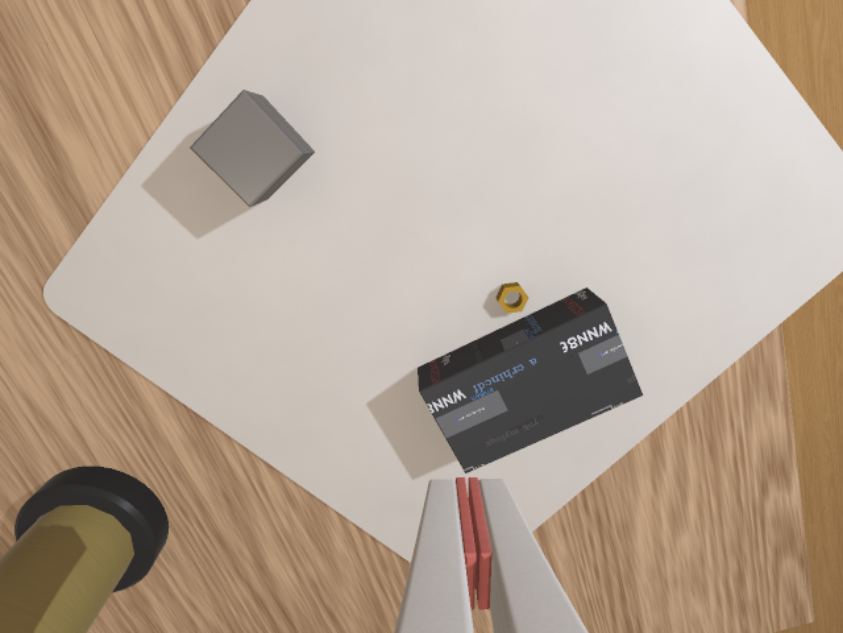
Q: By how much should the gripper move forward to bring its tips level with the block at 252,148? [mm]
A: The remaining forward travel before the fingers are even with the block at 252,148 is 158 millimetres.
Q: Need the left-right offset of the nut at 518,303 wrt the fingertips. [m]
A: The off-center distance of the nut at 518,303 from the gripper centerline is 0.049 metres right.
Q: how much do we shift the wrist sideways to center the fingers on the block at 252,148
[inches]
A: The lateral shift required before the jaws line up with the block at 252,148 is 3.5 inches left.
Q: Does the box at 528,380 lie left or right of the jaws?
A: With respect to the fingers, the box at 528,380 is located on the right.
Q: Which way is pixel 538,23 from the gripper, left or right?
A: To reach pixel 538,23, the hand has to go right.
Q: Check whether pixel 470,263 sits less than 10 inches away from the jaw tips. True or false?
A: True
